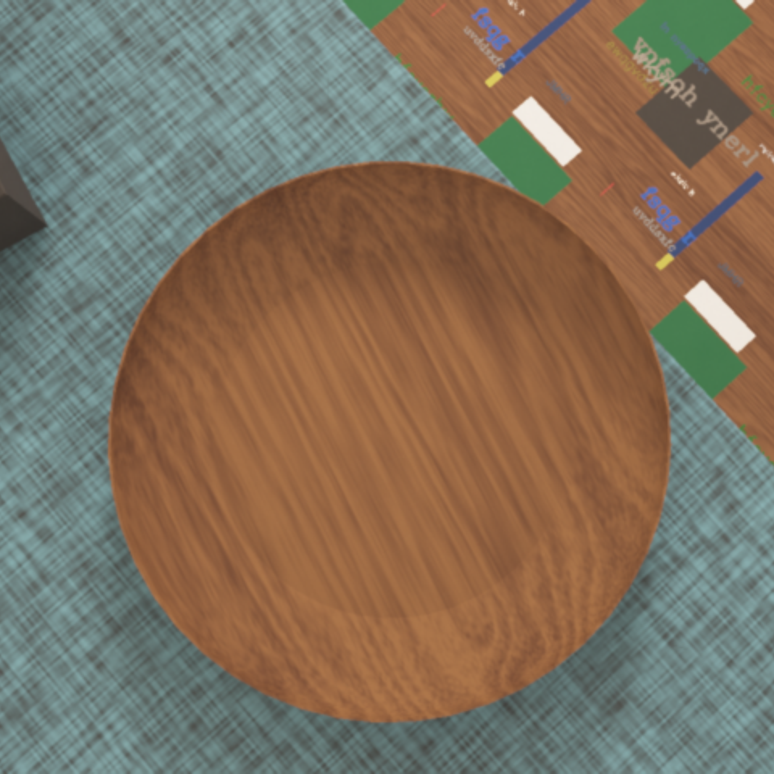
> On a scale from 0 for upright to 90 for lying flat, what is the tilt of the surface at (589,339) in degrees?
66 degrees
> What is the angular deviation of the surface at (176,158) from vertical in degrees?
90 degrees
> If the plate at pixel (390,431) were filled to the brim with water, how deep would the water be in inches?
1.0 inches
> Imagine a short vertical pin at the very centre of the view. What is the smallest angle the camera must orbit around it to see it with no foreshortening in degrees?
82 degrees
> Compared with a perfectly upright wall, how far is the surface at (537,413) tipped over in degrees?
90 degrees
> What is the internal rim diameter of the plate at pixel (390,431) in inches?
9.3 inches
